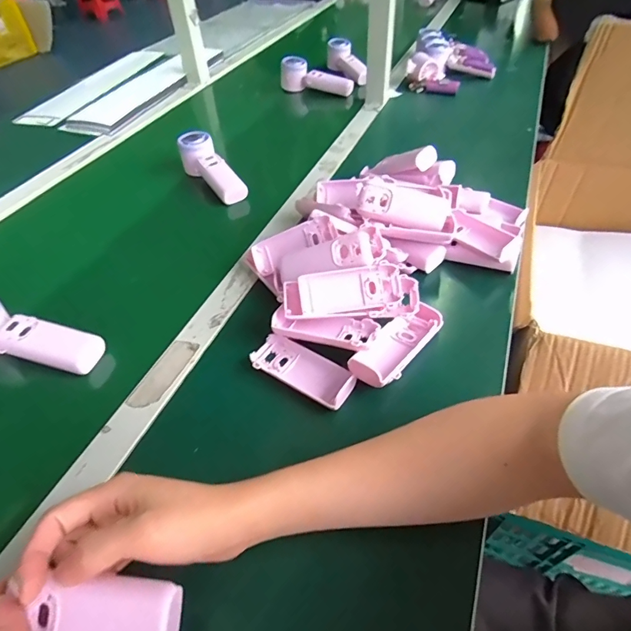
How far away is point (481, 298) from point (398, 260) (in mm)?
124

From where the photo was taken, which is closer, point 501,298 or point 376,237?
point 376,237

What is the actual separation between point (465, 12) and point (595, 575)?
1.651 metres

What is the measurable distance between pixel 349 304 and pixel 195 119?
2.721 feet

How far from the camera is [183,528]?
0.267 m

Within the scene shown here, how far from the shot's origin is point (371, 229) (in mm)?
467

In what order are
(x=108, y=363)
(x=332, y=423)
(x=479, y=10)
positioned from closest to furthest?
1. (x=332, y=423)
2. (x=108, y=363)
3. (x=479, y=10)

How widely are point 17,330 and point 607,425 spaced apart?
52.6cm

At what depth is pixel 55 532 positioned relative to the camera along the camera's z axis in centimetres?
27.0

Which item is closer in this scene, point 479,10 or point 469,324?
point 469,324

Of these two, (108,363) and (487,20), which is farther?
(487,20)

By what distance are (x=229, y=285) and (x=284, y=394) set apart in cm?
16.7

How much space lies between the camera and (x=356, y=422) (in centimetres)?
42.2

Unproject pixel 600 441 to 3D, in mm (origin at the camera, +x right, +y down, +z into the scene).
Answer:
(172, 76, 257)

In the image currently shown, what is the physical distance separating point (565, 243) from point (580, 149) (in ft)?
0.514

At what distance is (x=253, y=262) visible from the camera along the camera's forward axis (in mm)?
525

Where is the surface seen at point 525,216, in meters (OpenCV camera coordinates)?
(0.285, -0.134, 0.577)

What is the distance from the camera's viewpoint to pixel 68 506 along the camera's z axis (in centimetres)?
27.5

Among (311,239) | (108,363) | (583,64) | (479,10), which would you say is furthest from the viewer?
(479,10)

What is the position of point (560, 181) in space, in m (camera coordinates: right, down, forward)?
(0.435, -0.238, 0.757)

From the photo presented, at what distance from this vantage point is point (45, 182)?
2.446 ft

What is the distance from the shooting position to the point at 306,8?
140.4cm

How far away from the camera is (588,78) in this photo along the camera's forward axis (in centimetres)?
60.9
